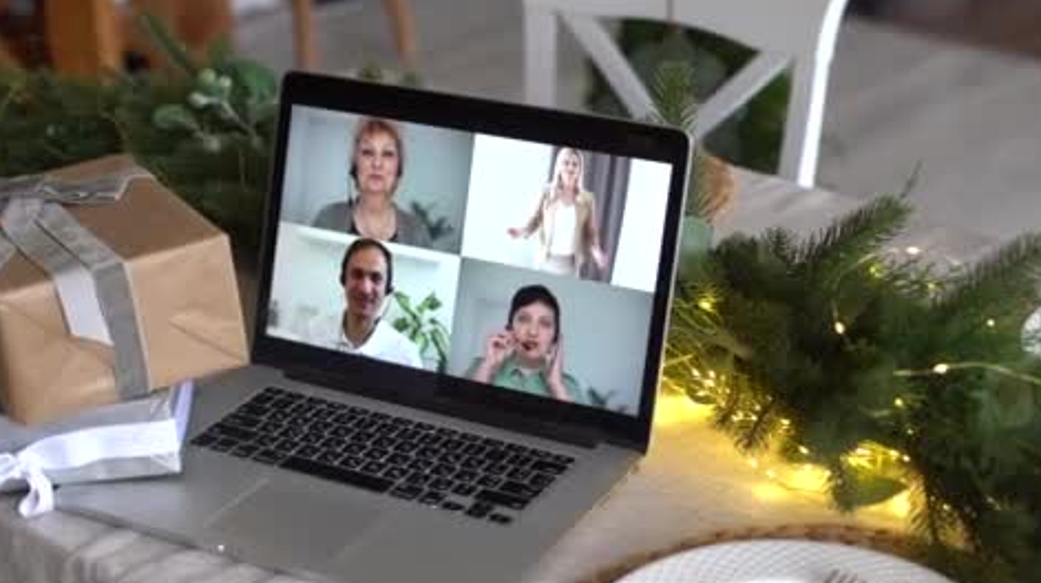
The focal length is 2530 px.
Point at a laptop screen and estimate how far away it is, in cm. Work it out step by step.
Location: (469, 255)
Edge pixels: (275, 210), (668, 294)
Apparent size = sqrt((668 - 275)**2 + (294 - 210)**2) = 402 px
True size ~ 32.9 cm
Distance = focal length * true size / apparent size = 2530 * 32.9 / 402 = 207.1 cm
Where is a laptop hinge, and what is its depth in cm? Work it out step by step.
Location: (465, 411)
Edge pixels: (284, 372), (615, 442)
Apparent size = sqrt((615 - 284)**2 + (442 - 372)**2) = 338 px
True size ~ 27.5 cm
Distance = focal length * true size / apparent size = 2530 * 27.5 / 338 = 205.8 cm
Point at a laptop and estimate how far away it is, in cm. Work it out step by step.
Location: (429, 347)
Edge pixels: (261, 564), (606, 118)
Apparent size = sqrt((606 - 261)**2 + (564 - 118)**2) = 564 px
True size ~ 45.7 cm
Distance = focal length * true size / apparent size = 2530 * 45.7 / 564 = 205.0 cm
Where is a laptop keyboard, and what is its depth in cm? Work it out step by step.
Location: (387, 456)
Edge pixels: (202, 433), (547, 486)
Apparent size = sqrt((547 - 202)**2 + (486 - 433)**2) = 349 px
True size ~ 28.2 cm
Distance = focal length * true size / apparent size = 2530 * 28.2 / 349 = 204.4 cm
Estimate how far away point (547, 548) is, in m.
1.928
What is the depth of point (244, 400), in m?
2.123
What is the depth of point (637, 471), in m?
2.065
